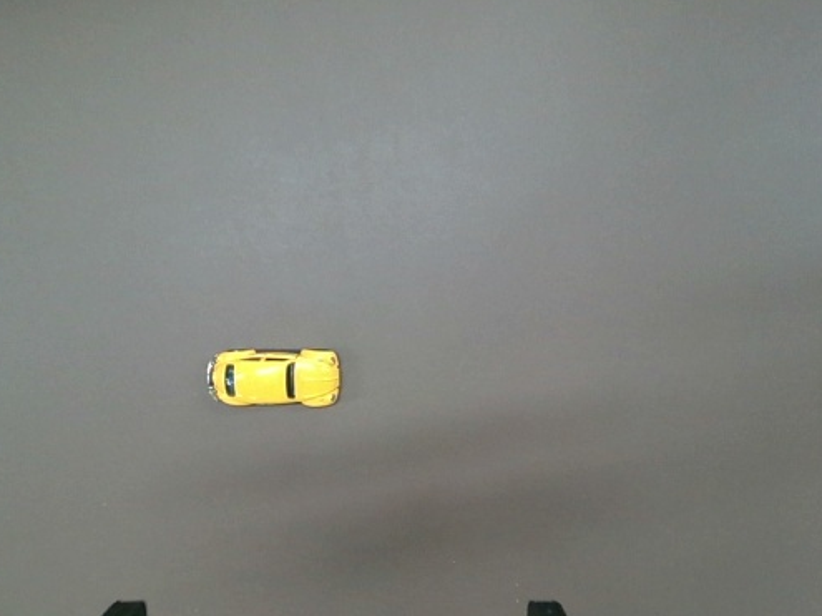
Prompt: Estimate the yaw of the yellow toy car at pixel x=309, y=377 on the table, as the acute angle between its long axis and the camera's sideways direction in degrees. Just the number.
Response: 0

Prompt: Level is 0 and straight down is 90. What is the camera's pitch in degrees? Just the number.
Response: 86

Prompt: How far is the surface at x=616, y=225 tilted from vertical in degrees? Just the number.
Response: 90

